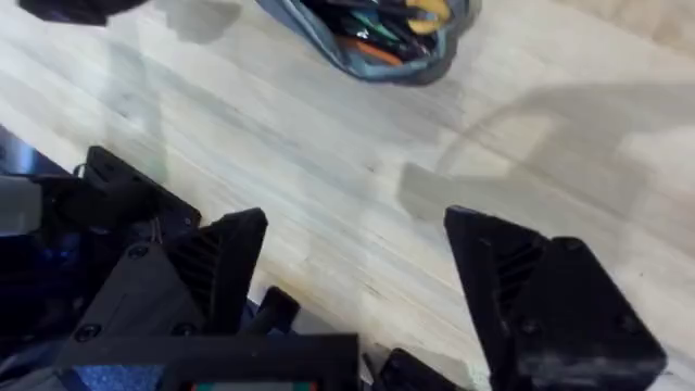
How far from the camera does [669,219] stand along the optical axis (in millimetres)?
341

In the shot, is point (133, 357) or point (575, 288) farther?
point (575, 288)

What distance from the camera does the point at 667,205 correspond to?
1.114ft

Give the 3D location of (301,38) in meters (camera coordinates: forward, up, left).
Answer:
(0.426, 0.162, 0.055)

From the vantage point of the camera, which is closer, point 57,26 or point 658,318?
point 658,318

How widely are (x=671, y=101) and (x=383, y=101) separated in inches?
9.61

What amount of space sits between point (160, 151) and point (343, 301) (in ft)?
1.023

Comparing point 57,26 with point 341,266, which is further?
point 57,26

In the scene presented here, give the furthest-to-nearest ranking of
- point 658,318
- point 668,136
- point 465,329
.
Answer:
point 465,329
point 658,318
point 668,136

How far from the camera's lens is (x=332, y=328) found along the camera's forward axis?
0.488m

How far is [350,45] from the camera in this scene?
1.261 ft

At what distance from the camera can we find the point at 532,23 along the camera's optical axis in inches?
13.64

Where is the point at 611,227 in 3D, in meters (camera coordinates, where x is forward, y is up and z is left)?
(0.358, -0.034, -0.235)

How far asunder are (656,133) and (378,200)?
25.5 cm

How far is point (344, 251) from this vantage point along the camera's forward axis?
46.1 centimetres

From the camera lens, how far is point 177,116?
1.663 feet

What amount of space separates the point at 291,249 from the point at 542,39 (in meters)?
0.345

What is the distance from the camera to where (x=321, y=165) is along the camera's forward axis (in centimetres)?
44.8

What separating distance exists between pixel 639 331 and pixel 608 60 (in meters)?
0.304

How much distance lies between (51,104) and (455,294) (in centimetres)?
62.4

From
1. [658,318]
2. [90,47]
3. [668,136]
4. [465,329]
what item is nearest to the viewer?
[668,136]

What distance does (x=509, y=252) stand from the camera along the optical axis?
0.460 feet

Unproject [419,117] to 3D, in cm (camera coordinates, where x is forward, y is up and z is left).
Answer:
(39.9, 7.2, -6.8)
